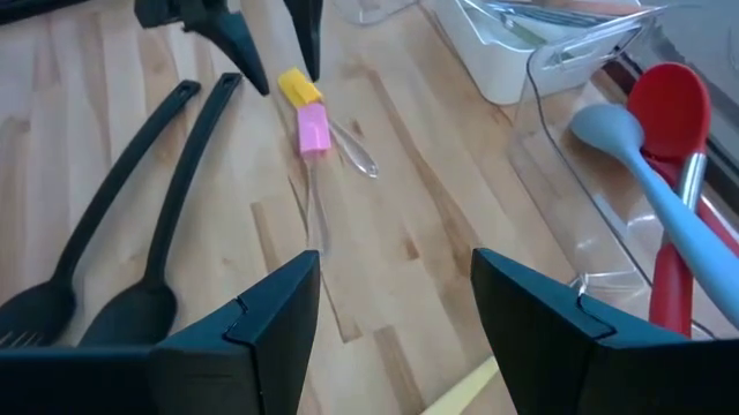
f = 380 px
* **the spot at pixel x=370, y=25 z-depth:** 46.3 centimetres
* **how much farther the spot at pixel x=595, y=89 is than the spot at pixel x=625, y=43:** 8.0 centimetres
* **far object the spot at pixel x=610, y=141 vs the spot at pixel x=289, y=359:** the spot at pixel x=610, y=141
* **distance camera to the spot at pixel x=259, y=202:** 36.7 centimetres
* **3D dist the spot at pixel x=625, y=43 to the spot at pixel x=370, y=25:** 27.4 centimetres
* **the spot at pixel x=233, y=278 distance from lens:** 33.6 centimetres
